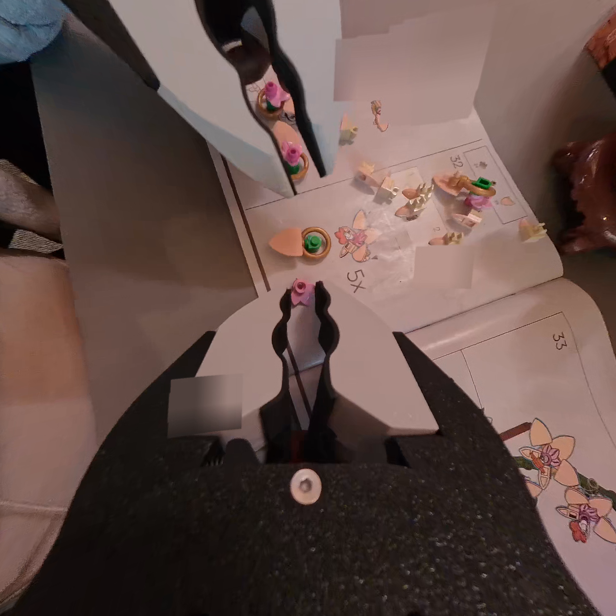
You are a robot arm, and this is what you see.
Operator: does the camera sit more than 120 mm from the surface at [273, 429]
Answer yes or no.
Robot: no
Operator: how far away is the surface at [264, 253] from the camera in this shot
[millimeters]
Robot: 151 mm
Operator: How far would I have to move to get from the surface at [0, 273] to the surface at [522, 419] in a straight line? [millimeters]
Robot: 360 mm
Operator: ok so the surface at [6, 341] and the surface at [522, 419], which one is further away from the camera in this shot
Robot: the surface at [6, 341]
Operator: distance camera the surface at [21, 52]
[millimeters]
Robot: 153 mm
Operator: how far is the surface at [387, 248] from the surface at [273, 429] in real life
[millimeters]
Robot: 122 mm
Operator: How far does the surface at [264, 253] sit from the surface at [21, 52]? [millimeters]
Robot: 187 mm
